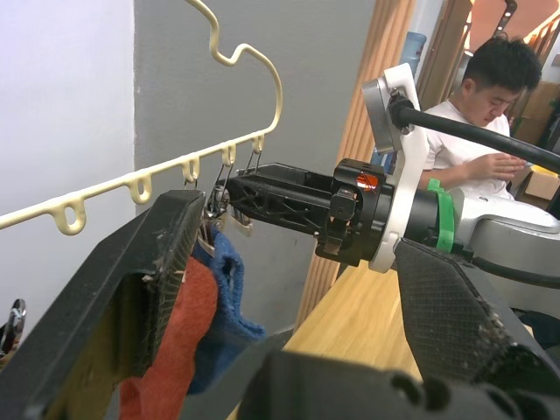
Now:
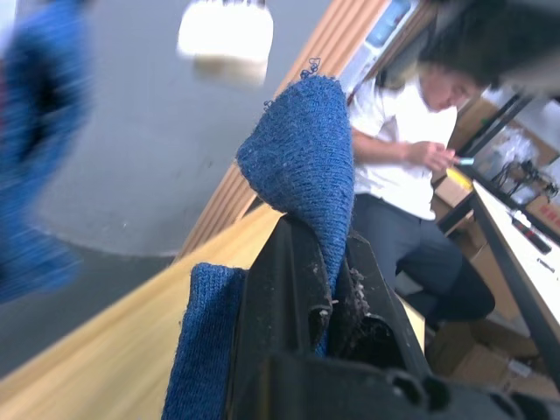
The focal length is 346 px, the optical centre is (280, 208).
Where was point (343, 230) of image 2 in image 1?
moved
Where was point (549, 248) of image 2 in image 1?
out of view
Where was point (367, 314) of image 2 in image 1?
on the gripper
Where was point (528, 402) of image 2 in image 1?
on the gripper
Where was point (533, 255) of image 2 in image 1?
out of view
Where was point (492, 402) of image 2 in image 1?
on the gripper
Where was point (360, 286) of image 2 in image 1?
on the gripper
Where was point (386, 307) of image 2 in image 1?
on the gripper
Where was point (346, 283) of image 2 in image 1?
on the gripper
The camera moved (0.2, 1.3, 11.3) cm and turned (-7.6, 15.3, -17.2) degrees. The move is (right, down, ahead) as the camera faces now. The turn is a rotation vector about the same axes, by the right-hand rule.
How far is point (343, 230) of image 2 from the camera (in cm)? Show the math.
Same point in image 1: it moved, so can't triangulate
Estimated depth ≈ 7.6 cm
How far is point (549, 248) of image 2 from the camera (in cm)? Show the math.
Same point in image 1: out of view, so can't triangulate
Estimated depth ≈ 100.9 cm
